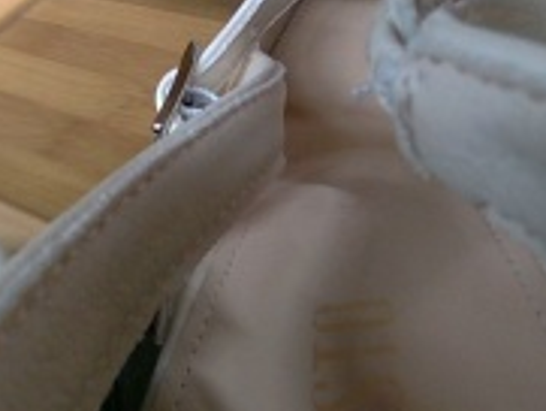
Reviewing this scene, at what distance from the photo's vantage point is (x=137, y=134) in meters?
0.213

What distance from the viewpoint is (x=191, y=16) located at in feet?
0.828

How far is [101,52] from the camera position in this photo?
9.76 inches

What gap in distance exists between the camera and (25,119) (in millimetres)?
230
